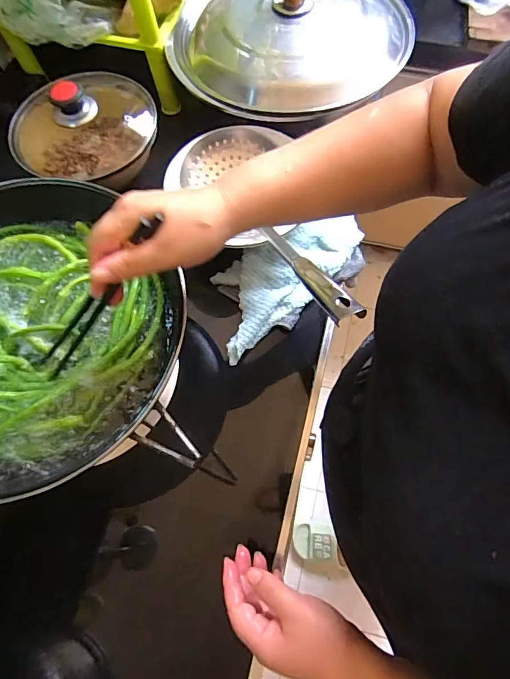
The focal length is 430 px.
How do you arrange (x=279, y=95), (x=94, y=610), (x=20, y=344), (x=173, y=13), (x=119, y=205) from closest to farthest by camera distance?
(x=119, y=205)
(x=20, y=344)
(x=279, y=95)
(x=173, y=13)
(x=94, y=610)

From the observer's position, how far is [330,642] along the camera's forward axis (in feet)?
1.060

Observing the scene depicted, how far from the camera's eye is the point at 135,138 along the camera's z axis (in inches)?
24.52

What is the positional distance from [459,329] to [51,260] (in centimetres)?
42.2

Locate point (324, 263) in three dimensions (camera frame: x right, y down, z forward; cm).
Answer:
(9.3, -10.2, 55.9)

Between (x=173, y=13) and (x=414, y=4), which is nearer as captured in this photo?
(x=173, y=13)

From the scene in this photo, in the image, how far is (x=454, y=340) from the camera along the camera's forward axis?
0.732 ft

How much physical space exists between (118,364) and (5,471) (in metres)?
0.129

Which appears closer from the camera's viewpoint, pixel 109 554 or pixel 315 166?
pixel 315 166

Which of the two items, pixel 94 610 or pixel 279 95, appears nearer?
pixel 279 95

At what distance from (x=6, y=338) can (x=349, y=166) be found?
0.374 m

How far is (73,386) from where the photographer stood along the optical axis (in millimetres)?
422

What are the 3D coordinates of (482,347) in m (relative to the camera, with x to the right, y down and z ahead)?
(0.117, 0.004, 0.210)

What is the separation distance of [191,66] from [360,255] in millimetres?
355

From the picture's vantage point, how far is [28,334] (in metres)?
0.454

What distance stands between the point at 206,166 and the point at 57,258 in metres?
0.245

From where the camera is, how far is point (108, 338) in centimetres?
44.7

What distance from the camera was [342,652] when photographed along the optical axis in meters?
0.318

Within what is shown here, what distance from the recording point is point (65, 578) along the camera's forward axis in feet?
3.320

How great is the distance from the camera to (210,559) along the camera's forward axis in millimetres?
1185

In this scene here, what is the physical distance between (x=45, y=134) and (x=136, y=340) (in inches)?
15.47

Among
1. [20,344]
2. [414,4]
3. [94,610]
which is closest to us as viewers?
[20,344]

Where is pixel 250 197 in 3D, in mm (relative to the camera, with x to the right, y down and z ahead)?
(-2, -107, 318)
